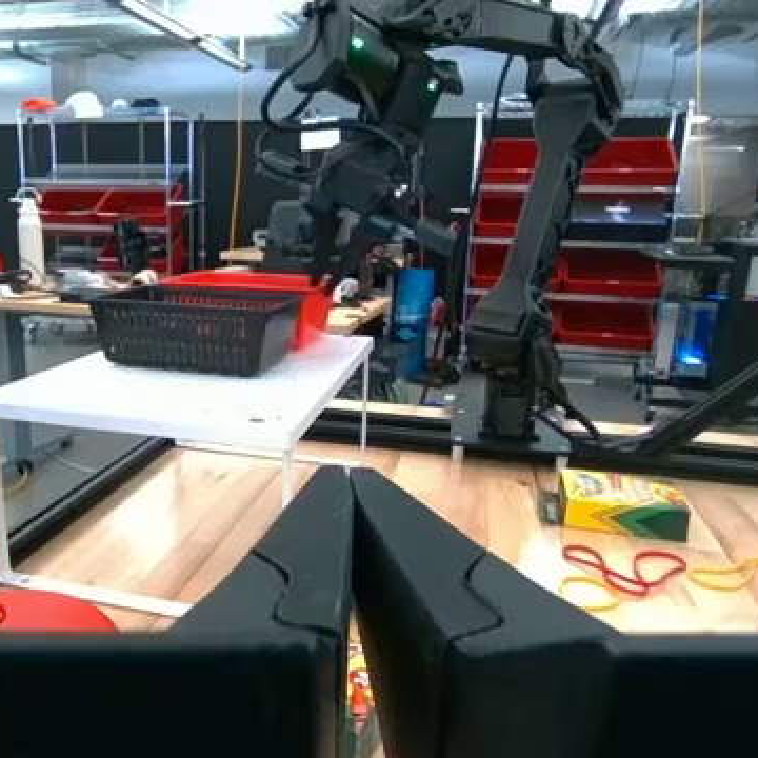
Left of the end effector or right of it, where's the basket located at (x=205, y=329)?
Should be left.
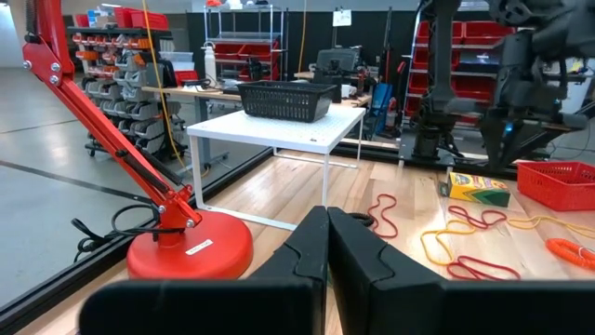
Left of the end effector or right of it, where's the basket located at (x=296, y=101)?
Should be left.
